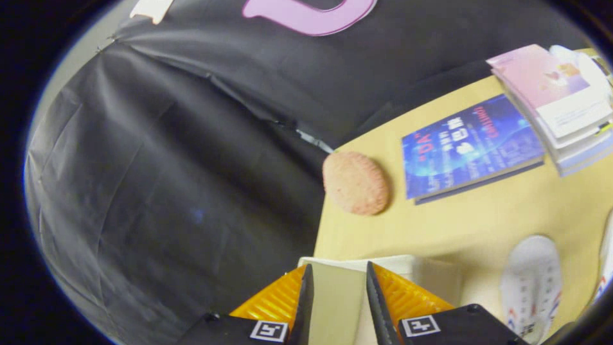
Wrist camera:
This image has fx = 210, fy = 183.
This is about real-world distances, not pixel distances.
Prompt: What's the straight distance from pixel (241,273) over to pixel (340,43)? Roughly is fine. Reply in plain English.
Response: It's about 82 centimeters.

Prompt: What's the straight distance from pixel (201,135) over to pixel (499,244)? Roughly is fine. Reply in plain English.
Response: It's about 82 centimeters.

Prompt: What's the straight distance from pixel (180,285) over to pixel (380,153)? Roughly is fine. Reply in plain English.
Response: It's about 72 centimeters.

Prompt: I'd like the distance from the camera to pixel (201,135). Roughly is fine. Reply in plain English.
Response: It's about 63 centimeters away.

Prompt: I'd like the distance from the camera to pixel (380,153). Roughly is fine. Reply in plain English.
Response: 55 centimeters or so.

Prompt: Pixel (340,43) further away than pixel (453,193)? True or false?
Response: True.

Prompt: Which is farther from the spot the photo was taken from, pixel (241,273) or pixel (180,285)? Reply in plain English.
Response: I'd go with pixel (241,273).

